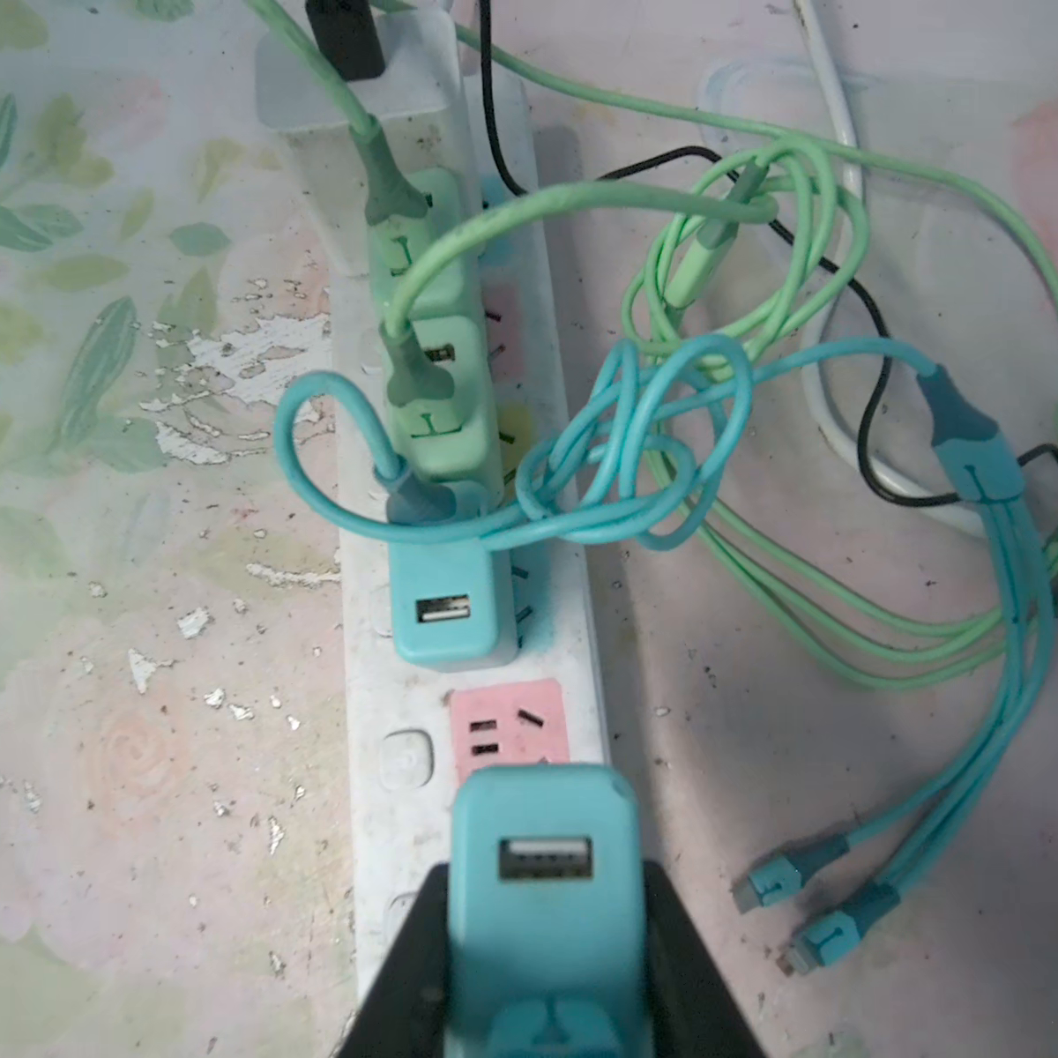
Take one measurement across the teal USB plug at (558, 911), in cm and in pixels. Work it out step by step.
True size: about 2.5 cm
Endpoints: (448, 911), (645, 911)
Size in pixels = 645 - 448 = 197 px
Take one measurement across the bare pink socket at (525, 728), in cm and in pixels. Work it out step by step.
True size: about 3.4 cm
Endpoints: (452, 738), (566, 724)
Size in pixels = sqrt((566 - 452)^2 + (738 - 724)^2) = 115 px
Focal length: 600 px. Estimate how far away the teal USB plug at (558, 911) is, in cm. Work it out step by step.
Depth = focal length * true size / size in pixels = 600 * 2.5 / 197 = 7.6 cm
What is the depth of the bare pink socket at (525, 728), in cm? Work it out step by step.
Depth = focal length * true size / size in pixels = 600 * 3.4 / 115 = 17.7 cm
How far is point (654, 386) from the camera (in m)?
0.108
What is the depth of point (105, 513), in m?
0.233
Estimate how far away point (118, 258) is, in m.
0.256
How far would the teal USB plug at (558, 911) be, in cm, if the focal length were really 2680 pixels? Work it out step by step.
Depth = focal length * true size / size in pixels = 2680 * 2.5 / 197 = 34.0 cm
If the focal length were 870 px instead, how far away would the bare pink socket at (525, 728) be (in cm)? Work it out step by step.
Depth = focal length * true size / size in pixels = 870 * 3.4 / 115 = 25.7 cm
